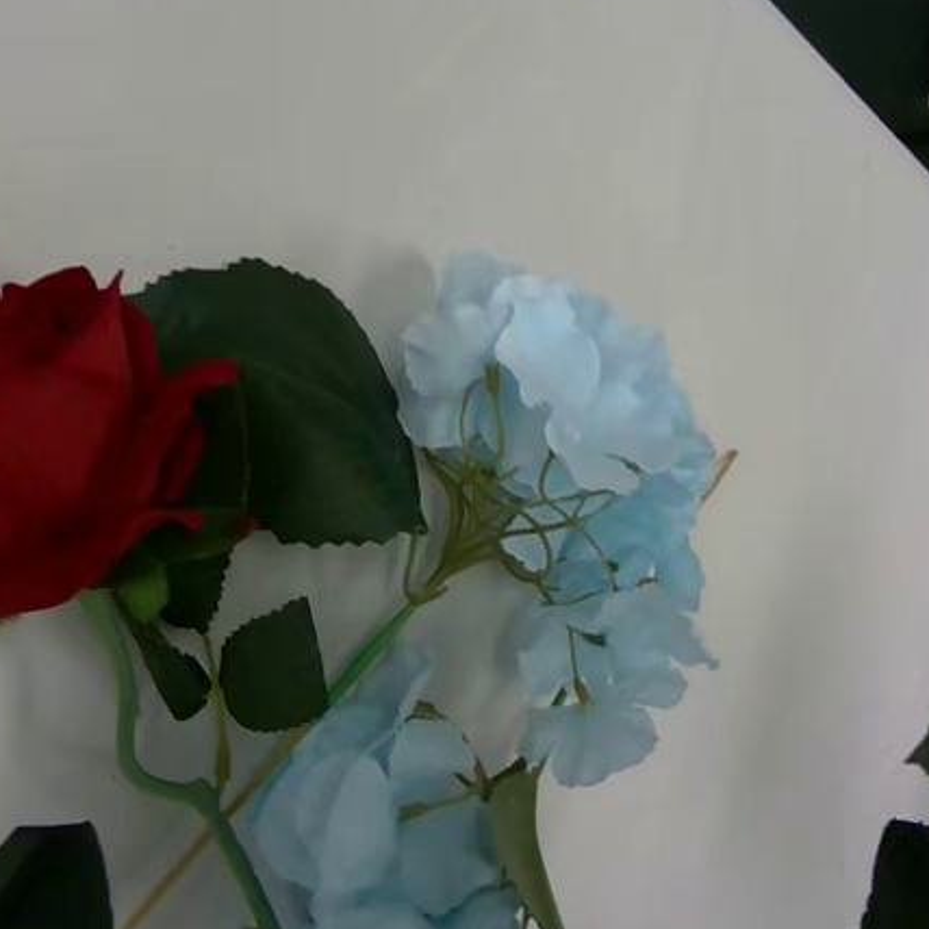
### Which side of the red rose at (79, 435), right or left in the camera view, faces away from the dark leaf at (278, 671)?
left

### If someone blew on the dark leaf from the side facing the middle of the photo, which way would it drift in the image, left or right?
left

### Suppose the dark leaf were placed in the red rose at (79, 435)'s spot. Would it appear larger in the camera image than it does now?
yes

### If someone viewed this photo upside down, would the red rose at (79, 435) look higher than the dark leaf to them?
no

